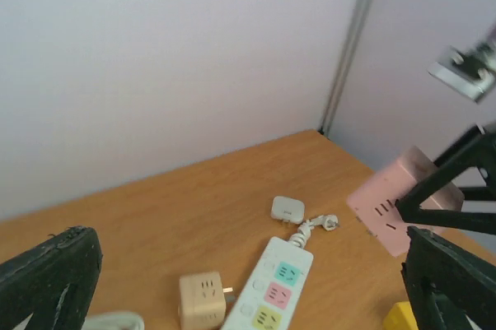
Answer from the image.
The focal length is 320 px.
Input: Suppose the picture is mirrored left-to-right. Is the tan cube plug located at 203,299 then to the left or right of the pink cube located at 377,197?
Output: right
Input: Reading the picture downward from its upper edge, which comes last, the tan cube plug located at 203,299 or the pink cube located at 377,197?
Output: the tan cube plug
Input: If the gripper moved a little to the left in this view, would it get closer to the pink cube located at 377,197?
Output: no
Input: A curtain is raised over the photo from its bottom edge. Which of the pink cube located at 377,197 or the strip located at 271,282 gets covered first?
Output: the strip
